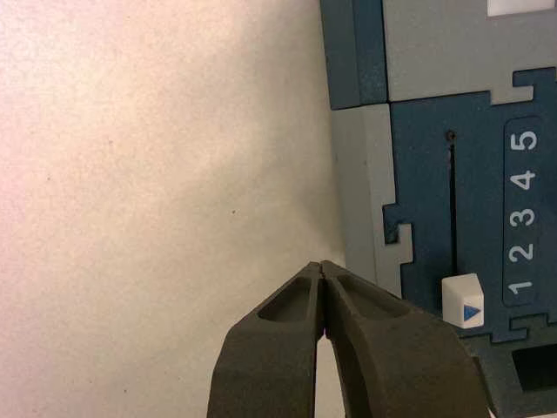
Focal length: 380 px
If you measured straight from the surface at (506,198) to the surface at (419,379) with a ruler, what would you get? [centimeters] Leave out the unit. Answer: 11.0
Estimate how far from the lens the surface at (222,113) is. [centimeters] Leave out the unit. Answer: 22.6
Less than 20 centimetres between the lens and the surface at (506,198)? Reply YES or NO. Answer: YES
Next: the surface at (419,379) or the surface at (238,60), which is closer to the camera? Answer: surface at (419,379)
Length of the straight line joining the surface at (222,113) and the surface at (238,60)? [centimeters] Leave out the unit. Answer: 3.2
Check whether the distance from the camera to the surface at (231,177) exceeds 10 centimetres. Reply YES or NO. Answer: YES
